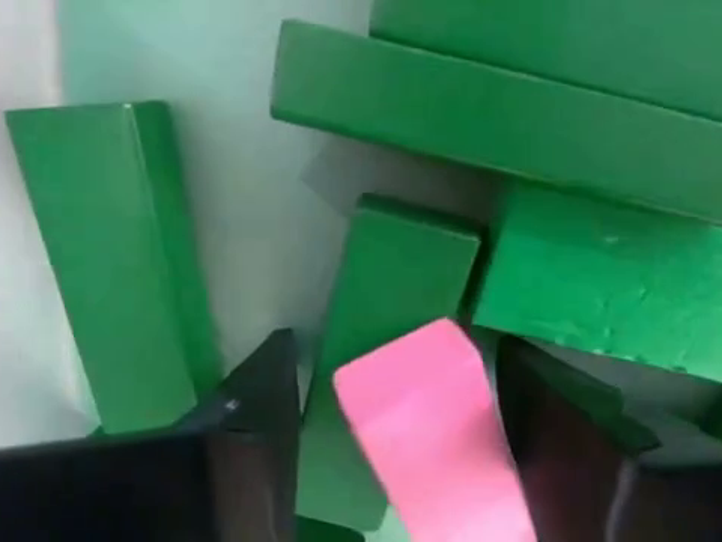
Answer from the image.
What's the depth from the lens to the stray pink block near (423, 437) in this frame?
around 81 mm

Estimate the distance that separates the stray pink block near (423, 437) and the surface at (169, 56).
around 84 mm

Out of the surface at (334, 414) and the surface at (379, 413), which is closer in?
the surface at (379, 413)

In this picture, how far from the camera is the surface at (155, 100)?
around 98 mm

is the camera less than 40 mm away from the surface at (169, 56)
no

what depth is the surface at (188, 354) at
around 106 mm

